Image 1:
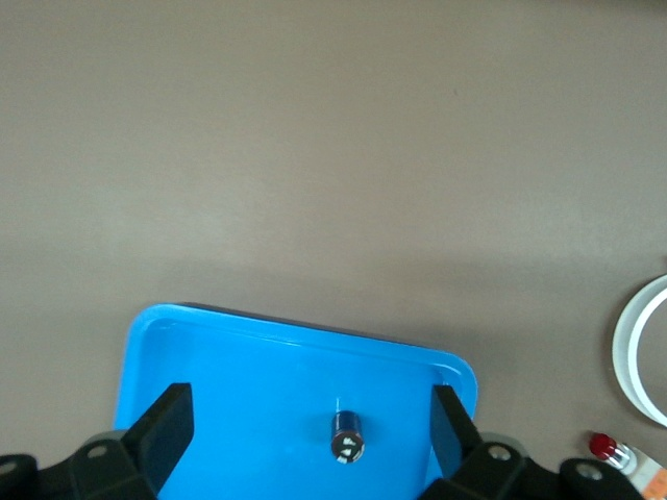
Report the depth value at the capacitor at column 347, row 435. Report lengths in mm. ~360 mm.
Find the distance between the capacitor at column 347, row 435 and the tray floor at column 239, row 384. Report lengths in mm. ~121 mm.
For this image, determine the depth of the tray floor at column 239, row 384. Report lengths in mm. ~405 mm.
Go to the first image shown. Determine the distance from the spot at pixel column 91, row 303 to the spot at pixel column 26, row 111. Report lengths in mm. ~204 mm.
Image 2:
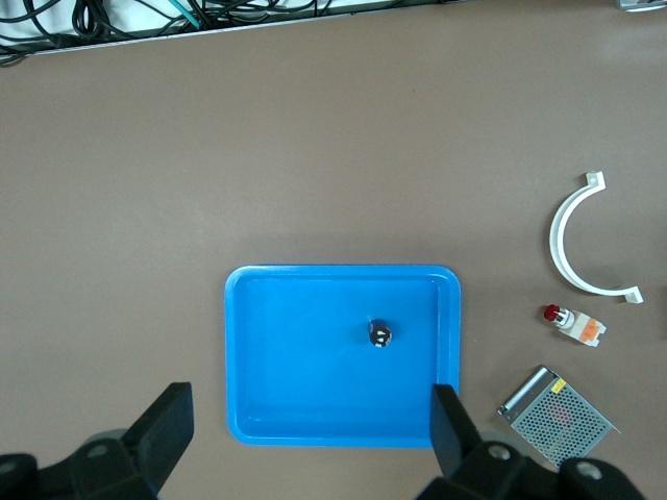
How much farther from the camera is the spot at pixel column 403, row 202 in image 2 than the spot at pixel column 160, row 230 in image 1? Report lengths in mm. 186 mm.
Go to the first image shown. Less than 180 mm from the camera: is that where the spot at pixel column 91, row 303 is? No.
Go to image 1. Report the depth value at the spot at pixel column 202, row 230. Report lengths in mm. ~405 mm.
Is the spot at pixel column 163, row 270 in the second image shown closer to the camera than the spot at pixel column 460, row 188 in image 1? No.
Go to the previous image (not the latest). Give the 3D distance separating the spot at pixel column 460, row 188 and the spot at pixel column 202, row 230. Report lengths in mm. ~262 mm.
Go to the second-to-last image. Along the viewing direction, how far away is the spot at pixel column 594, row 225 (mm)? ~403 mm.
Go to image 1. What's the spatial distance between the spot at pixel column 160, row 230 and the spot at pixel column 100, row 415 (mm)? ~198 mm.
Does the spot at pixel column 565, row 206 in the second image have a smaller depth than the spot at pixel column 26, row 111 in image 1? No.
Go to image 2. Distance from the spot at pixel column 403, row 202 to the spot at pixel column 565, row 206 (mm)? ~230 mm.
